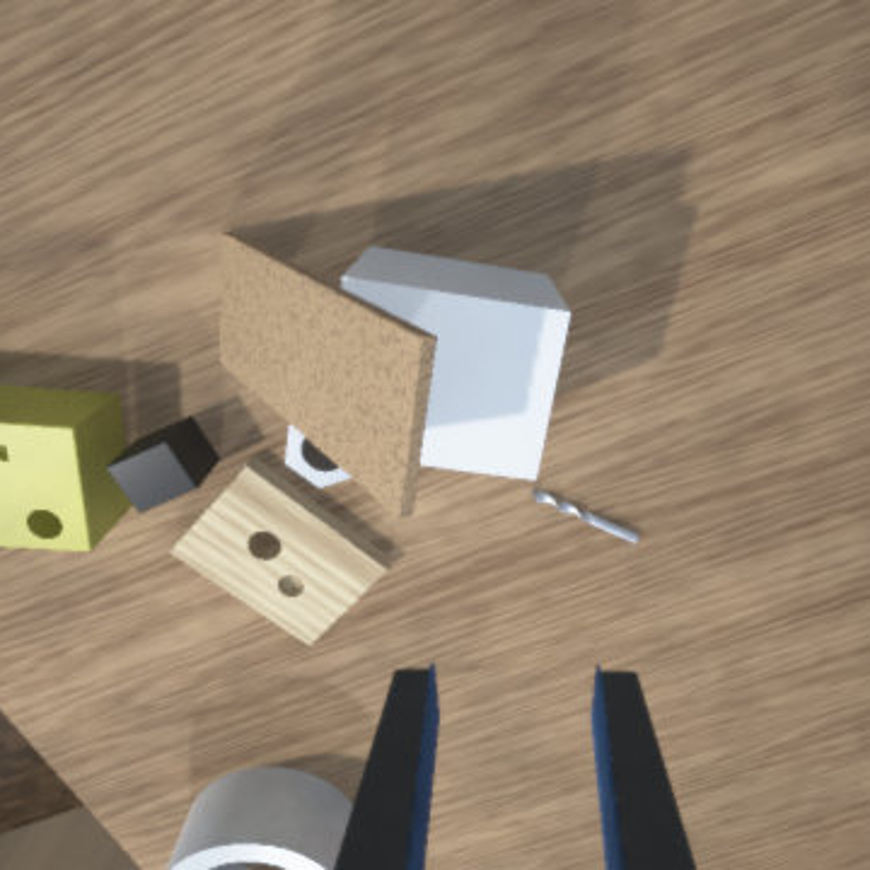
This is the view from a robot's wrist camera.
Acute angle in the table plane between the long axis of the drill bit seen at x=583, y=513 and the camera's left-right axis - 25 degrees
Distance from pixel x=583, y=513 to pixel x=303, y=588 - 0.143m
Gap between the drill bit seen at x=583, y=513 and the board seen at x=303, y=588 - 0.078m
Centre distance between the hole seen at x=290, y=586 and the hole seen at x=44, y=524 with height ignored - 0.103m
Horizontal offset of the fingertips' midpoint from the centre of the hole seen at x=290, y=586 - 0.156m
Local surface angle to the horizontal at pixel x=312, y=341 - 53 degrees
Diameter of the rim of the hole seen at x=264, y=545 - 0.016m
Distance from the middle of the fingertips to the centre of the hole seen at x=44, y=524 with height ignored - 0.196m
